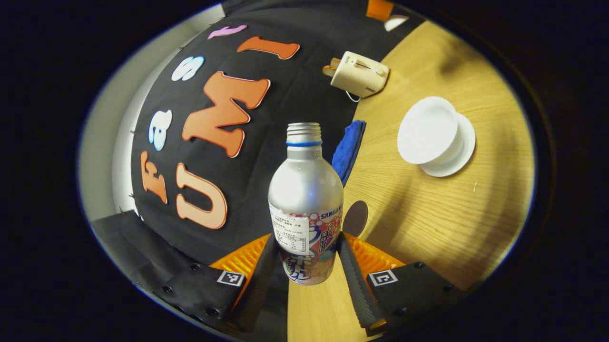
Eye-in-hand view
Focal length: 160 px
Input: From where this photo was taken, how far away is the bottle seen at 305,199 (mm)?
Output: approx. 91 millimetres
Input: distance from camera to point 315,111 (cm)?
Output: approx. 54.6 centimetres
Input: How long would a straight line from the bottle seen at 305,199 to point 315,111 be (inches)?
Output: approx. 21.3 inches
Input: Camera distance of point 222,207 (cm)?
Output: approx. 54.5 centimetres
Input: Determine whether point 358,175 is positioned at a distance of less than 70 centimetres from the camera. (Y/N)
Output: Y
